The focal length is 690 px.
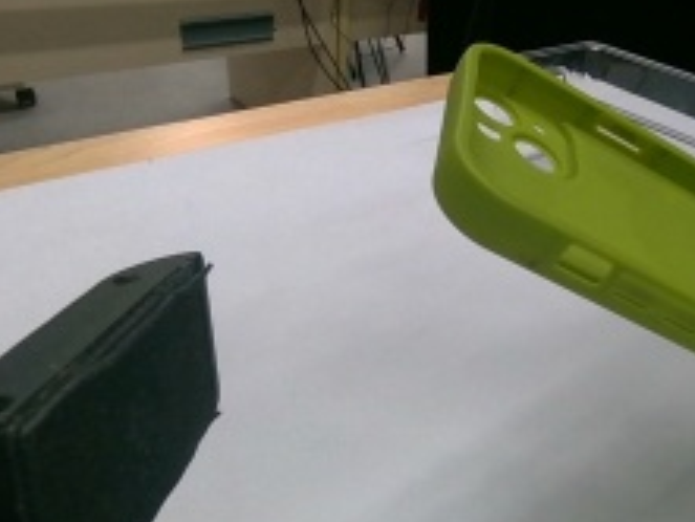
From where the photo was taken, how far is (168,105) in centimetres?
217.7

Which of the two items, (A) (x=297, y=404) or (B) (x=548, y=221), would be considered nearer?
(B) (x=548, y=221)

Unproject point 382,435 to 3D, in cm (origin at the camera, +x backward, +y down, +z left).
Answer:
(-24.5, 6.2, -1.3)

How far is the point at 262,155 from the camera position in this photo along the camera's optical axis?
0.440 meters

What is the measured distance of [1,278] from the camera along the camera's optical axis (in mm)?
328

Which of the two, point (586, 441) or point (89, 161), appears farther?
point (89, 161)

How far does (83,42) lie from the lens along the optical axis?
1.399 metres

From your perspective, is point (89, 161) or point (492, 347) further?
point (89, 161)

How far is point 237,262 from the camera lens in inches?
13.32

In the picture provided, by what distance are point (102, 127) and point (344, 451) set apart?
1.951 m

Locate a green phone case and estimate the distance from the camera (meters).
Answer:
[643, 227], 0.165 meters

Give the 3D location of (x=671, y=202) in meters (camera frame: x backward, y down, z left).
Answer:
(-0.185, -0.017, -0.094)

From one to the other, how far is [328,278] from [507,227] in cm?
20.0

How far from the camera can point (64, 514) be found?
6.7 centimetres

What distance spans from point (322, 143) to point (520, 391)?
250mm

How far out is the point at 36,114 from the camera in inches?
81.56

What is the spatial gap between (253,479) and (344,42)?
158.1 centimetres

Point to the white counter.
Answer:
(391, 410)

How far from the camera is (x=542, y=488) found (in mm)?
223
